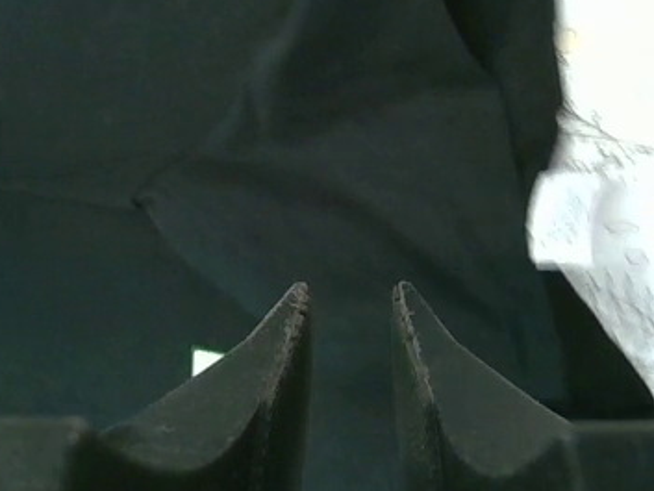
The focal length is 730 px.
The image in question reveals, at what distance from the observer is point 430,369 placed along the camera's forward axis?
99mm

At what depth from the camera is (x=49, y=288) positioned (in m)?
0.394

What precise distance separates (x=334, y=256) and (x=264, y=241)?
1.26 inches

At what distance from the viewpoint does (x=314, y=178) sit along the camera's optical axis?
29.5 cm

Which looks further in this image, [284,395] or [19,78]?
[19,78]

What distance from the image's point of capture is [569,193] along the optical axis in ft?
0.842

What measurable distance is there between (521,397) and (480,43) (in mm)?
198

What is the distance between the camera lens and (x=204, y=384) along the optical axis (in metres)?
0.096

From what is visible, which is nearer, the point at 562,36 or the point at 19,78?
the point at 562,36

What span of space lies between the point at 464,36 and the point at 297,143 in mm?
79

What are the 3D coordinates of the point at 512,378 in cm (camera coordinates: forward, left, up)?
(26.7, -6.8, -4.9)

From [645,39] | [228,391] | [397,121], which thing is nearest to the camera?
[228,391]

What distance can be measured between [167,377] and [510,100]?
212mm

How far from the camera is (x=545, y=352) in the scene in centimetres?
26.1

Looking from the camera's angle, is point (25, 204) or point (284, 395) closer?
point (284, 395)

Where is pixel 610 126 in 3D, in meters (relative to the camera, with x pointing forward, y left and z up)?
(0.252, -0.101, 0.042)

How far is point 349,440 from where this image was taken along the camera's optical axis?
0.307 meters

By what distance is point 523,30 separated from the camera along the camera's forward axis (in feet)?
0.838

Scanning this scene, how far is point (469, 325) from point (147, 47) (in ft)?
0.650

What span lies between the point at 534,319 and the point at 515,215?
0.038 meters

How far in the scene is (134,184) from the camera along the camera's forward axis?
35.8cm

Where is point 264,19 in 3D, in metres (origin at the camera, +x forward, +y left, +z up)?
(0.311, 0.027, 0.098)

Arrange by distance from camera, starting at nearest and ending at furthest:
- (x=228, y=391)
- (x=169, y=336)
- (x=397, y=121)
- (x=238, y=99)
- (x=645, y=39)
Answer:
(x=228, y=391), (x=645, y=39), (x=397, y=121), (x=238, y=99), (x=169, y=336)
